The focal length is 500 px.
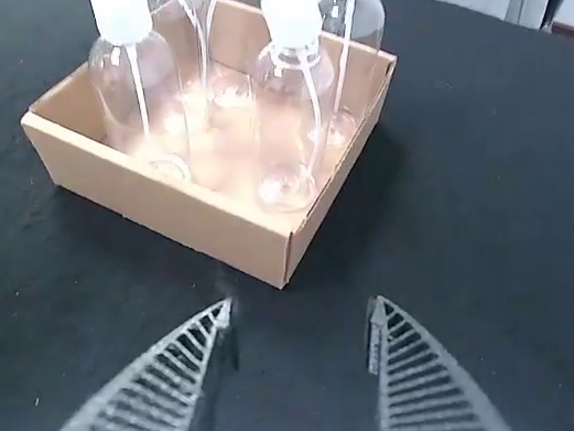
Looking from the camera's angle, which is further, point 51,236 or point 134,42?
point 51,236

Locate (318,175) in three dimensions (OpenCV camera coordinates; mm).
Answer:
(19, -23, 294)

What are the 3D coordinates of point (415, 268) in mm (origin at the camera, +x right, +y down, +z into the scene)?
(69, 29, 270)

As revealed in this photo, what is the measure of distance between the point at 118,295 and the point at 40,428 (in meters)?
0.07

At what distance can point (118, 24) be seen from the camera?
0.21m

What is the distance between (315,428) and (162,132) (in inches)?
6.27

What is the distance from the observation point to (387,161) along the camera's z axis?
310 mm

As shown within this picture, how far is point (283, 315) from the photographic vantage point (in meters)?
0.25

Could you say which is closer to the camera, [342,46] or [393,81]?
[342,46]

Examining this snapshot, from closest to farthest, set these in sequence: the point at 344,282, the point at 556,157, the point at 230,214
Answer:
the point at 230,214 < the point at 344,282 < the point at 556,157

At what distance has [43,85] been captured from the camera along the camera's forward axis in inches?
13.42

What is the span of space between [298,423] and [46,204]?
7.30 inches

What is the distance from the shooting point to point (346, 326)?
25.0cm

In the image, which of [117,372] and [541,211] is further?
[541,211]

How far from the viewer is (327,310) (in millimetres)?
255

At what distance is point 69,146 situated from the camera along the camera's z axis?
0.25 meters

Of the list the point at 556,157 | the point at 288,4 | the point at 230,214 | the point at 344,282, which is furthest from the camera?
the point at 556,157

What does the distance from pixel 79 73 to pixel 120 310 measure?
13.4cm

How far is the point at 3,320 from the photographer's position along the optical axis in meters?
0.25

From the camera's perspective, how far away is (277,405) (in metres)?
0.23

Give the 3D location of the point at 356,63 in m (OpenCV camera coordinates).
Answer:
(0.038, -0.084, 0.278)

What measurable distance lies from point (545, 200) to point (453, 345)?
113 mm

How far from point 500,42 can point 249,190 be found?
0.749ft
